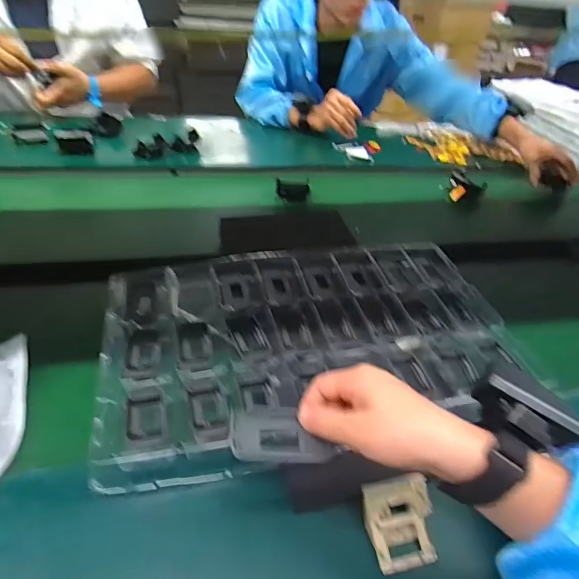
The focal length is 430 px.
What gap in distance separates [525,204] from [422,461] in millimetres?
1162

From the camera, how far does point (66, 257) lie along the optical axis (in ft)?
3.67

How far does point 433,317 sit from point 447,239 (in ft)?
1.77

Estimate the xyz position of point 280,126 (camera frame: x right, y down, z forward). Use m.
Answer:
(-0.025, -0.454, 1.212)

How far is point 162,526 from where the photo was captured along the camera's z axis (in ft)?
1.27

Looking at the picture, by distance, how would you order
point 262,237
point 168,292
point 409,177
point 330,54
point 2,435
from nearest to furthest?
point 2,435 < point 168,292 < point 262,237 < point 409,177 < point 330,54

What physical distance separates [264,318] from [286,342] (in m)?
0.05

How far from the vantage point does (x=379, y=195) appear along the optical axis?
113.8 centimetres

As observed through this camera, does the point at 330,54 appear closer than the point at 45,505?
No

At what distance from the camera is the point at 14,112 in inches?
45.84

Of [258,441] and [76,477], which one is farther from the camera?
[76,477]

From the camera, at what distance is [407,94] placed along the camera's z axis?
1306mm

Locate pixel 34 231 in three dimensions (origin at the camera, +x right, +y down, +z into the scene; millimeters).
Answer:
(-614, -139, 1046)

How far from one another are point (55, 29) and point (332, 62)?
71.2cm

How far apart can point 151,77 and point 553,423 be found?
4.438 ft

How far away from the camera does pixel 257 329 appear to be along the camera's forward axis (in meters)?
0.56

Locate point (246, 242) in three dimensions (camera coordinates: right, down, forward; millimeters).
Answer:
(-95, -105, 964)

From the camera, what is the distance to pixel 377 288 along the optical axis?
2.101 feet

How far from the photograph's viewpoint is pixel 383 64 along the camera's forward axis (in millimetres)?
1276

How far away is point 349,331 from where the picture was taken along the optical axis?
0.57 m

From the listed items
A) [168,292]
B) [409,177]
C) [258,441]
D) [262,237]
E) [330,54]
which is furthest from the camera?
[330,54]

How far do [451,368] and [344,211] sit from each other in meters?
0.72

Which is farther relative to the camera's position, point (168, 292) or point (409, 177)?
point (409, 177)
